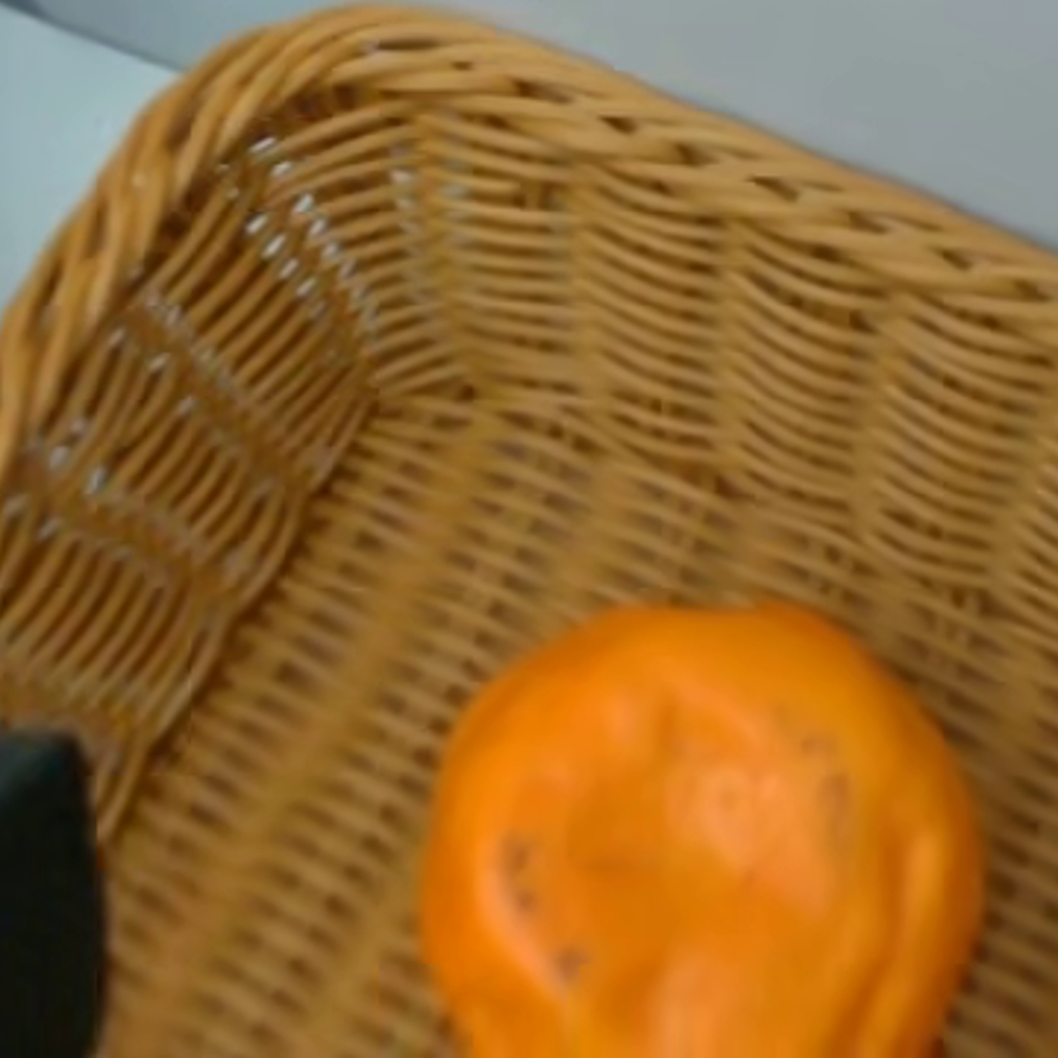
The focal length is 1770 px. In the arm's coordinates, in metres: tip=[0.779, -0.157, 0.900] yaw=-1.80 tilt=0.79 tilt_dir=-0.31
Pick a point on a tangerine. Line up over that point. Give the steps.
Tangerine: pixel (697, 836)
Spot straight below the gripper: (731, 943)
Error right in the image ≈ -0.004 m
Error up in the image ≈ 0.012 m
Image right, in the arm's axes = (cos(yaw), sin(yaw)) = (cos(-1.80), sin(-1.80)) = (-0.227, -0.974)
Image up, in the arm's axes = (-sin(yaw), cos(yaw)) = (0.974, -0.227)
Move = error right * image right + error up * image up = -0.004 * (-0.227, -0.974) + 0.012 * (0.974, -0.227) = (0.013, 0.001) m
Target = tip + move = (0.779, -0.157) + (0.013, 0.001) = (0.792, -0.156) m
Distance to move = sqrt(0.013^2 + 0.001^2) = 0.013 m
Lined up already (within 0.02 m)? 0.013 < 0.02, so yes
